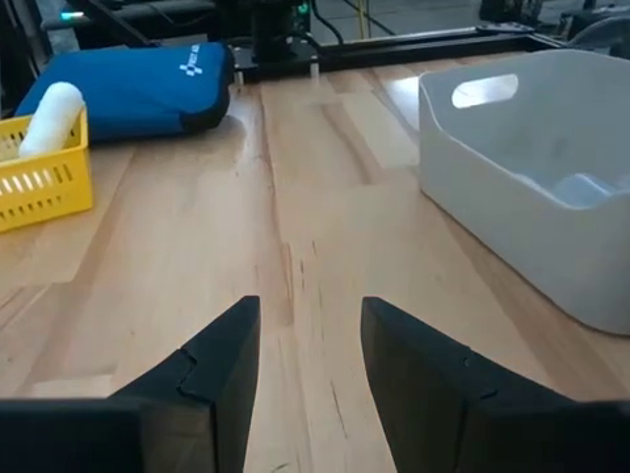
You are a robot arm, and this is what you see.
How far must you still advance to be level with the white bin at (571, 184)? Use meters. Round it. roughly 0.17 meters
Sideways, where's the white bin at (571, 184) compared to the fingertips? Use meters. Round it. 0.18 meters to the right
